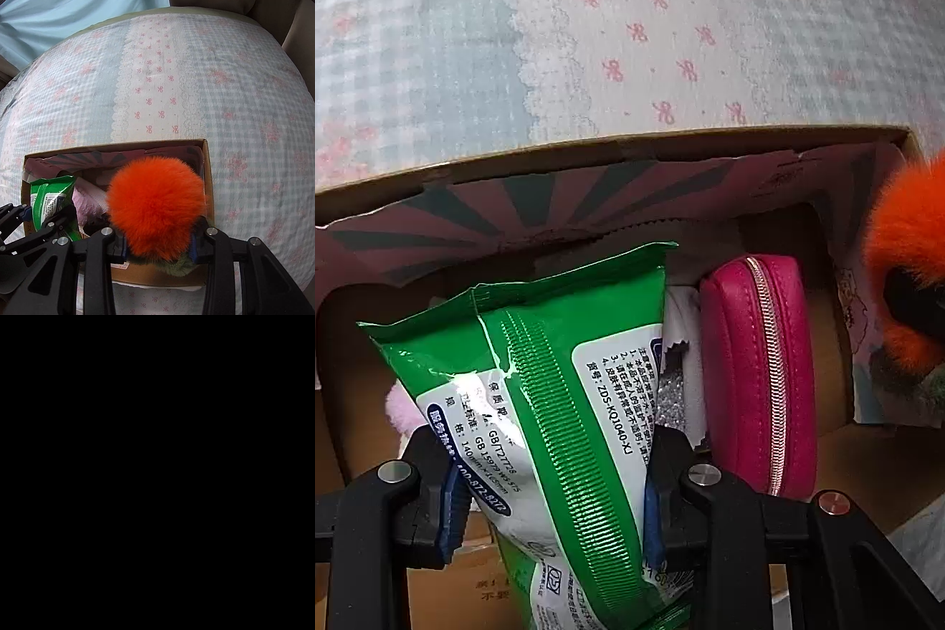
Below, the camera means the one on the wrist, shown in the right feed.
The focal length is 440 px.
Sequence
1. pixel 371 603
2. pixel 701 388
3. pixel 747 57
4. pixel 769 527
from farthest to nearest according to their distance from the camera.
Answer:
1. pixel 747 57
2. pixel 701 388
3. pixel 769 527
4. pixel 371 603

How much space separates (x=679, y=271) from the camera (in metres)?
0.216

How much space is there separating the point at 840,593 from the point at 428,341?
0.091 metres

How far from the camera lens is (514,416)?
8.2 centimetres

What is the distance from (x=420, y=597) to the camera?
0.482 feet

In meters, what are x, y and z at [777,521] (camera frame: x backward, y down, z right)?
(-0.075, 0.039, 0.029)

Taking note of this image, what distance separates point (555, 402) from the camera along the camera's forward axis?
0.085 m

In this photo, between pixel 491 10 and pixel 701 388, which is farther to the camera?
pixel 491 10

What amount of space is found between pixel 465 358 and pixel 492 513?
0.035 m

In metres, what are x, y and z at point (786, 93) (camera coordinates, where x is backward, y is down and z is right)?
(-0.260, -0.146, 0.112)

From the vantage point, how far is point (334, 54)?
20.2 centimetres

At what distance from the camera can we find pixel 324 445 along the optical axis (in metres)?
0.177

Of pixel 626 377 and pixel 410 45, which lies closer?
pixel 626 377

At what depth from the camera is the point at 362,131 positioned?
0.208 m

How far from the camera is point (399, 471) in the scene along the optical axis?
2.88 inches

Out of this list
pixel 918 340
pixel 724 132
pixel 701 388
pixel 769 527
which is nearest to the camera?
pixel 769 527

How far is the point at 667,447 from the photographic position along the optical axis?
9.4 centimetres

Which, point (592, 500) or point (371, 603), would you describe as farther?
point (592, 500)

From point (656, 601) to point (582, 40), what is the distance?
281mm

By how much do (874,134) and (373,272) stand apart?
23.7cm

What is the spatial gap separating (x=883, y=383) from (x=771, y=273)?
11.5 cm

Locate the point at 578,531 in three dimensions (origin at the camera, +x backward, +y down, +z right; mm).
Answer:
(-82, 44, -9)

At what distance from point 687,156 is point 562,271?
0.094 meters
